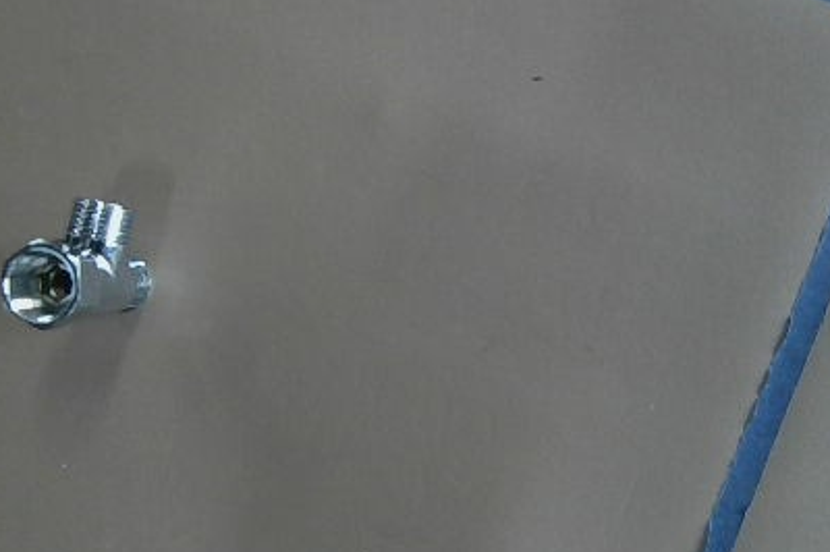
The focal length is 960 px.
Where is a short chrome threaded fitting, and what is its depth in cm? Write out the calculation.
Pixel: (86, 274)
Opposite edges: (2, 278), (128, 249)
Size in the image = sqrt((128 - 2)^2 + (278 - 249)^2) = 129 px
Actual size ≈ 3.9 cm
Depth = focal length * actual size / size in the image = 960 * 3.9 / 129 = 29.0 cm
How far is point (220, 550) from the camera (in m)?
0.331
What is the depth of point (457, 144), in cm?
32.4
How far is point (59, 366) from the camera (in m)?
0.338
